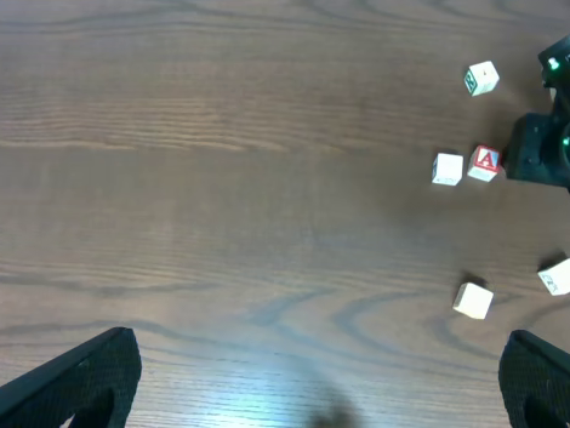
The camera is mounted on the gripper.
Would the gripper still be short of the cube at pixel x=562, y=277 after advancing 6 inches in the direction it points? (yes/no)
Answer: yes
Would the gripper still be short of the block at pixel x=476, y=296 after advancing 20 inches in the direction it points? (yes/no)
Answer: no
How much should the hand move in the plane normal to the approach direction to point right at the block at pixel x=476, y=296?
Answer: The gripper should go 7.0 inches to the right and 8.1 inches down.
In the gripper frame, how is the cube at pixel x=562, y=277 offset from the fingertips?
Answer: The TCP reaches the cube at pixel x=562, y=277 after a tool-frame translation of 10.8 inches to the right, 7.3 inches down and 11.4 inches forward.
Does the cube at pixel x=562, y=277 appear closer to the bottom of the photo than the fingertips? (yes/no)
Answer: No.
